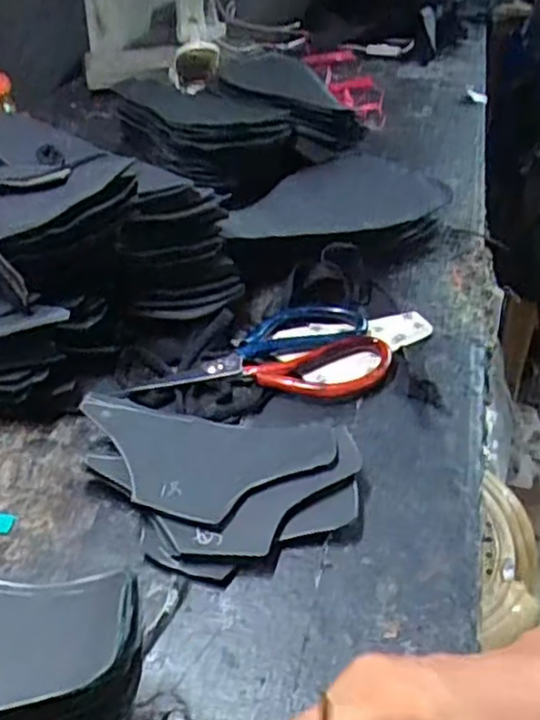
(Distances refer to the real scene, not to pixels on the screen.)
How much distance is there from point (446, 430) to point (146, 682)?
23.6 cm

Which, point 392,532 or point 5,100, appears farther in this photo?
point 5,100

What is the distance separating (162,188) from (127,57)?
0.763 metres

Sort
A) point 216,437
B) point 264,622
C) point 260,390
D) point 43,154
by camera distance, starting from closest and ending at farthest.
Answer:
point 264,622, point 216,437, point 260,390, point 43,154

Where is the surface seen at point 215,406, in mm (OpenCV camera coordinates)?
(-37, 31, 477)

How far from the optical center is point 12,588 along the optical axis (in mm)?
272

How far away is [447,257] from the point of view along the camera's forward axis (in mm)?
629

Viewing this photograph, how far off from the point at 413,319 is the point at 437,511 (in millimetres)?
192

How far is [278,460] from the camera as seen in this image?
40.8 cm

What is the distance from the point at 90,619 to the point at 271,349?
285mm

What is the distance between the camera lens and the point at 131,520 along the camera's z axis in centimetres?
39.7

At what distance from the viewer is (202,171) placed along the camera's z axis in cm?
69.1

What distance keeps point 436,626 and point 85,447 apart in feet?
0.767

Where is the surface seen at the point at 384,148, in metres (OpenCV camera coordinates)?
(0.129, -0.238, 0.803)

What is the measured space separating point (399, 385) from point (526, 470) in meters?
1.098

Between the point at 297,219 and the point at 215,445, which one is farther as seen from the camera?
the point at 297,219

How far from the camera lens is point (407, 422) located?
0.457 m

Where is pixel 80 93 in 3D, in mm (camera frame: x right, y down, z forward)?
(-279, -393, 1048)

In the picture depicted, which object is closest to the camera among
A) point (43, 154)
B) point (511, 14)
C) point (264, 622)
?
point (264, 622)

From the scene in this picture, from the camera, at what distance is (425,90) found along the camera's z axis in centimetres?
103.5

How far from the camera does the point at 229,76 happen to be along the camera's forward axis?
0.805 metres

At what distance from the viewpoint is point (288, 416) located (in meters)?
0.462

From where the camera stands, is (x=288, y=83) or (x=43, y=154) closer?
(x=43, y=154)
